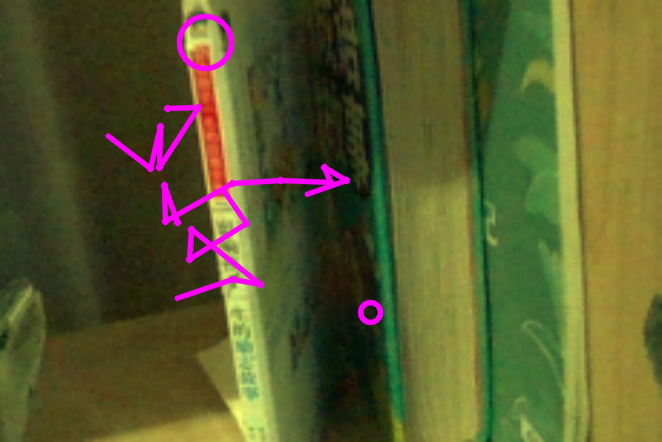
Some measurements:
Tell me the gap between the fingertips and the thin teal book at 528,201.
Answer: 17.3 centimetres from the fingertips.
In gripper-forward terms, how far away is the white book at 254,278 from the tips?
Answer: 11.3 centimetres.
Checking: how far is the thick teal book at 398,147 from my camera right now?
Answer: Maybe 28.7 centimetres.
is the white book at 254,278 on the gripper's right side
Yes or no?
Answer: no
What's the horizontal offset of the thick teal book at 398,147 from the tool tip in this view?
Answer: About 3.9 centimetres to the right.
